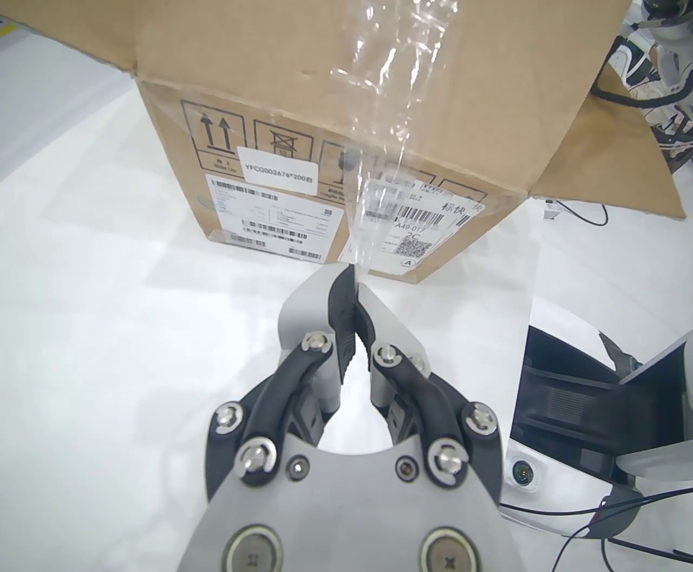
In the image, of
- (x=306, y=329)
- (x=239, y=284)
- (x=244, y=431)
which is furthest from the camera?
(x=239, y=284)

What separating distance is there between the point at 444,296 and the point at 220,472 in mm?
293

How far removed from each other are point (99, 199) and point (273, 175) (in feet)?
0.715

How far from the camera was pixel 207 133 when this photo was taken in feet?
0.481

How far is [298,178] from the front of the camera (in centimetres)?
17.3

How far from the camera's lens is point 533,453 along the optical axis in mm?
555

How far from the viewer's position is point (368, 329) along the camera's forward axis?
10.5cm

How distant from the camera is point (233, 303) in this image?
0.815ft

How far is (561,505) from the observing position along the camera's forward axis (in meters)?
0.524

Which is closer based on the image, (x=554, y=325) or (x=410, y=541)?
(x=410, y=541)

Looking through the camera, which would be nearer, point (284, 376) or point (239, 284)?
point (284, 376)

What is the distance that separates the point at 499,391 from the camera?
0.938 ft

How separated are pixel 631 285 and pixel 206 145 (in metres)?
2.159

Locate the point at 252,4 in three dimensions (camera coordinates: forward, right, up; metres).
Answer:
(0.117, -0.050, 0.139)

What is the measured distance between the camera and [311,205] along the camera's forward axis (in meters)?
0.197

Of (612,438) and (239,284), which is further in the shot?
(612,438)

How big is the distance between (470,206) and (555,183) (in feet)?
0.171

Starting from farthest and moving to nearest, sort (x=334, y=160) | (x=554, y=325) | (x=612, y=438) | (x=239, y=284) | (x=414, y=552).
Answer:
(x=554, y=325) > (x=612, y=438) > (x=239, y=284) > (x=334, y=160) > (x=414, y=552)

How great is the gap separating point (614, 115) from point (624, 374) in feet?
2.855

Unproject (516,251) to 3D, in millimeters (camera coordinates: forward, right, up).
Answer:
(375, 239, 50)

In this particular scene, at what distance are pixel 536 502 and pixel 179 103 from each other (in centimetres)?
84.3

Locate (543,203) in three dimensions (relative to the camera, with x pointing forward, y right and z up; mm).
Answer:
(437, 330, 144)

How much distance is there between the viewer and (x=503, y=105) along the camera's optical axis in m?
0.142
